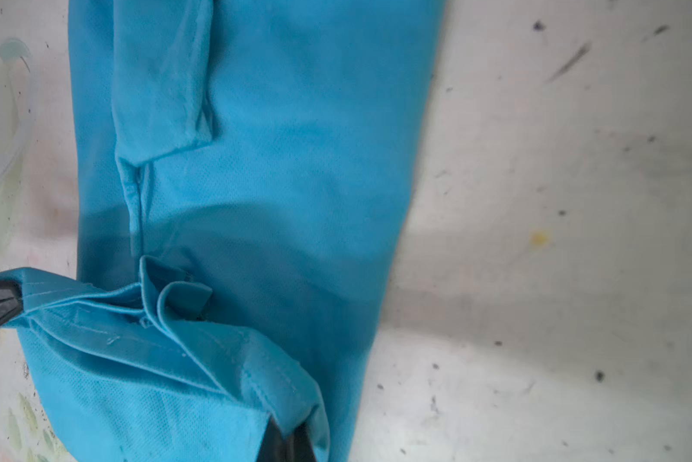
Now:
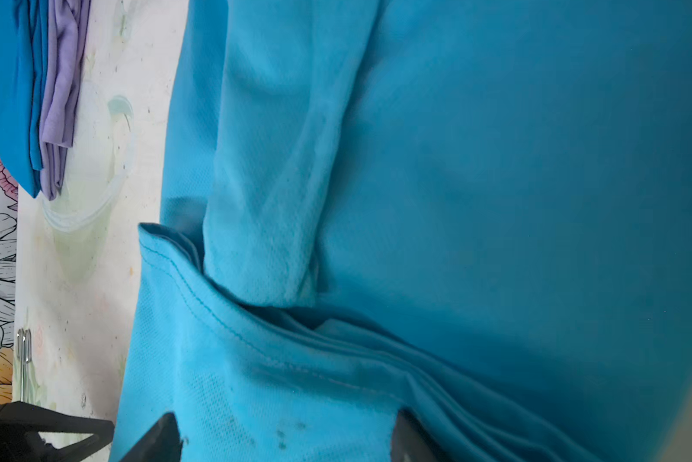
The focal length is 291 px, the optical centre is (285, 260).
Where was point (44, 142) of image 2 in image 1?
out of view
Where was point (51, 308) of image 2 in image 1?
out of view
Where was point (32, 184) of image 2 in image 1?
out of view
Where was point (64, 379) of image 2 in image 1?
out of view
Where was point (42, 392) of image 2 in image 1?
out of view
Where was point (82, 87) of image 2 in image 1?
out of view
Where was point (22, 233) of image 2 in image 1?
out of view
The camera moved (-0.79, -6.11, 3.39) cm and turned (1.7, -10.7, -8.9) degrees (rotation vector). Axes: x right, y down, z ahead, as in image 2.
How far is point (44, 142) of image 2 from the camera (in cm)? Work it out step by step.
Same point in image 1: out of view, so can't triangulate
Depth: about 29.4 cm
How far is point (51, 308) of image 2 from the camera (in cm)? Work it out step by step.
Same point in image 1: out of view, so can't triangulate
Depth: about 37.1 cm
